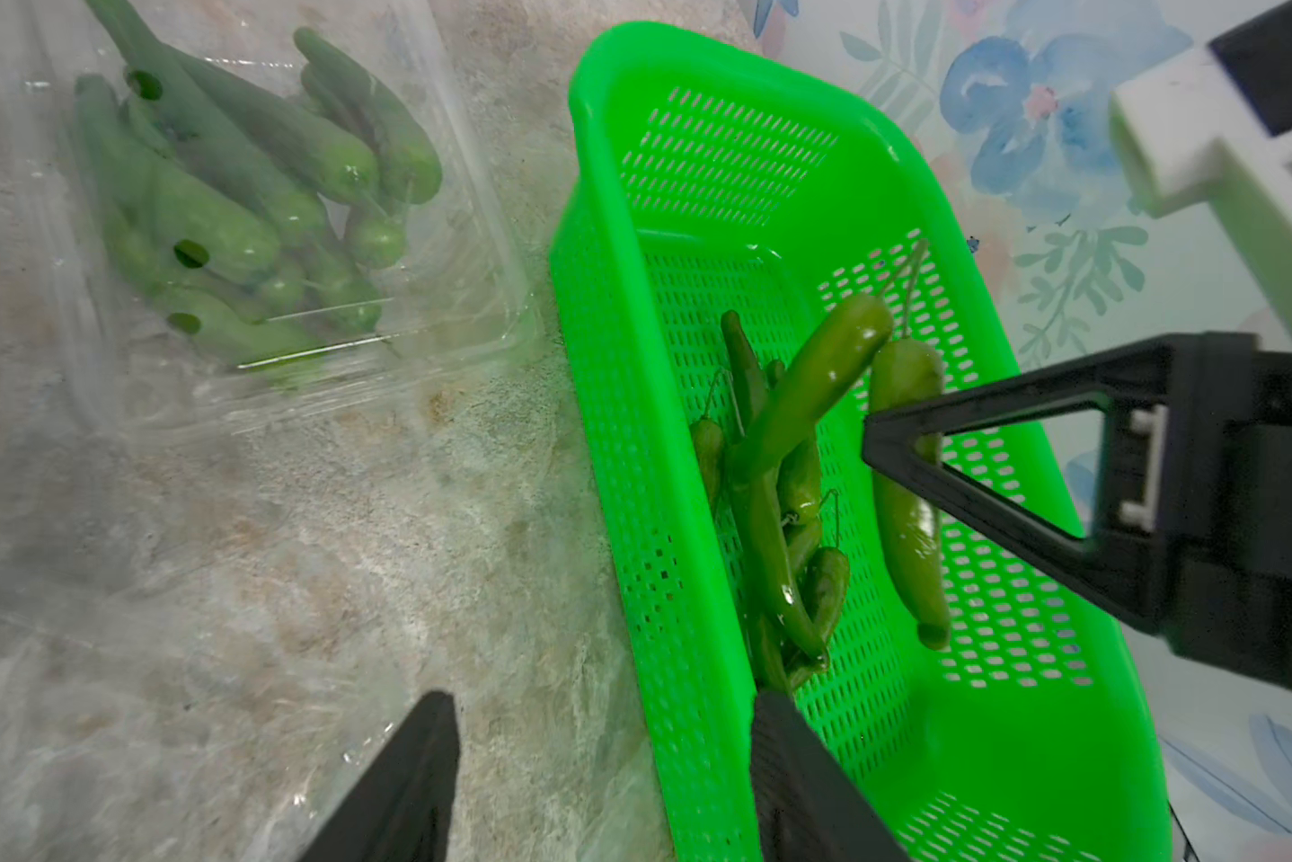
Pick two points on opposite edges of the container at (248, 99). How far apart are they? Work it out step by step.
True size ≈ 18.4 cm
Endpoints: (16, 174), (438, 39)
Size in the image = sqrt((438 - 16)^2 + (174 - 39)^2) = 443 px
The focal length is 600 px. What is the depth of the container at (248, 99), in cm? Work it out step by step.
Depth = focal length * true size / size in the image = 600 * 18.4 / 443 = 24.9 cm
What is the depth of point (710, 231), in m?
0.377
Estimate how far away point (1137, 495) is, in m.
0.148
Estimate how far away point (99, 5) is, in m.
0.196
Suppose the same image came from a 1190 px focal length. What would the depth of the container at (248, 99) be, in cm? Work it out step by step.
Depth = focal length * true size / size in the image = 1190 * 18.4 / 443 = 49.4 cm
